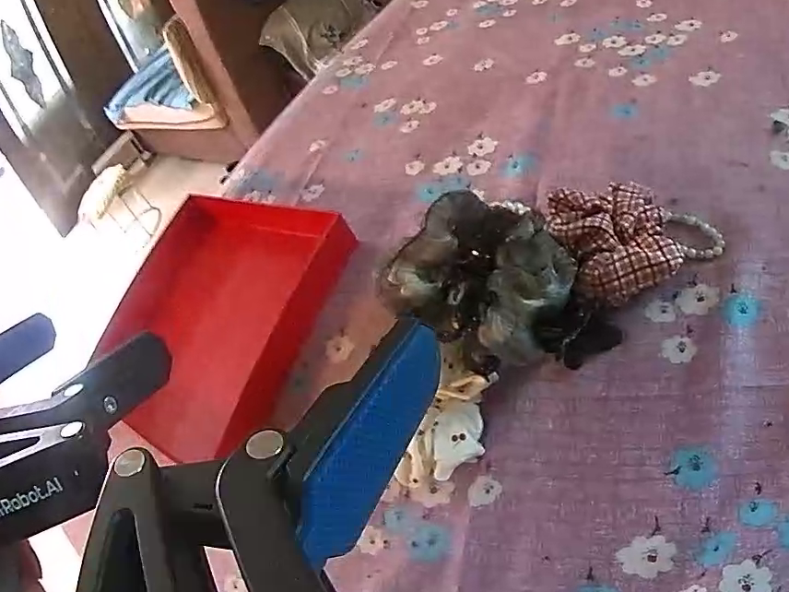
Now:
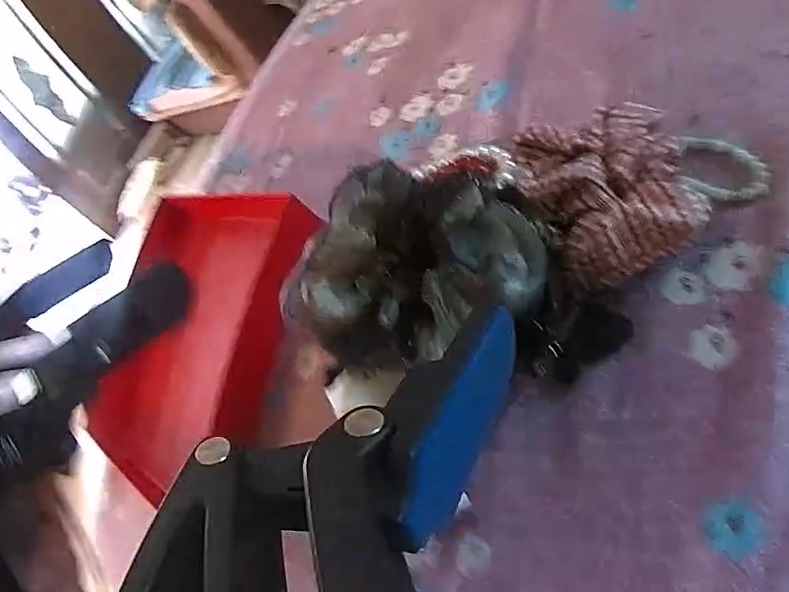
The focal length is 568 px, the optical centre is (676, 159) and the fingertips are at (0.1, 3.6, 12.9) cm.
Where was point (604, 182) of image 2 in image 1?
[613, 232]
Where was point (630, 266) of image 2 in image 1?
[628, 289]
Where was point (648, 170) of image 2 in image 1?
[644, 227]
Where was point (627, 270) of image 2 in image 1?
[626, 292]
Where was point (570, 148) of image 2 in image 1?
[590, 207]
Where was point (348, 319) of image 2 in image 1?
[427, 297]
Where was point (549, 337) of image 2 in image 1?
[563, 335]
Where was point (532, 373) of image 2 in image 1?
[545, 361]
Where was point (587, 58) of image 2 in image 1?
[594, 150]
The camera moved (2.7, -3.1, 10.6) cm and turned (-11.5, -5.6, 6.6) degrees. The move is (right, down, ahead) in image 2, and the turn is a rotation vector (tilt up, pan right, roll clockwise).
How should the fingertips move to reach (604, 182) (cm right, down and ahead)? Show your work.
Match in image 1: (613, 232)
Lens distortion: small
Corrected for the turn = (613, 232) rotated by (11.5, 5.6, -6.6) degrees = (671, 121)
Disparity in x = 671 - 604 = 67 px
Pixels from centre = 671 - 676 = -5 px
Depth = (focal length * move right - pixels from centre * move ahead) / disparity = (568 * 2.7 - (-5) * 10.6) / 67 = (1533.6 - (-53)) / 67 = 1586.6 / 67 = 23.7 cm
Right of the camera = (x - centre x) * depth / focal length = (604 - 676) * 23.7 / 568 = -3.0 cm
Down from the camera = (y - centre y) * depth / focal length = (182 - 159) * 23.7 / 568 = 1.0 cm
From the fingertips = (right, down, depth) - fingertips = (-3.0, 1.0, 23.7) - (0.1, 3.6, 12.9) = (-3.1, -2.6, 10.8) cm
Between the fingers? no
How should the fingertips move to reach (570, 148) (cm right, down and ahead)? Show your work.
Match in image 1: (590, 207)
Lens distortion: small
Corrected for the turn = (590, 207) rotated by (11.5, 5.6, -6.6) degrees = (646, 99)
Disparity in x = 646 - 570 = 76 px
Pixels from centre = 646 - 676 = -30 px
Depth = (focal length * move right - pixels from centre * move ahead) / disparity = (568 * 2.7 - (-30) * 10.6) / 76 = (1533.6 - (-318)) / 76 = 1851.6 / 76 = 24.4 cm
Right of the camera = (x - centre x) * depth / focal length = (570 - 676) * 24.4 / 568 = -4.6 cm
Down from the camera = (y - centre y) * depth / focal length = (148 - 159) * 24.4 / 568 = -0.5 cm
From the fingertips = (right, down, depth) - fingertips = (-4.6, -0.5, 24.4) - (0.1, 3.6, 12.9) = (-4.7, -4.1, 11.5) cm
Between the fingers? no
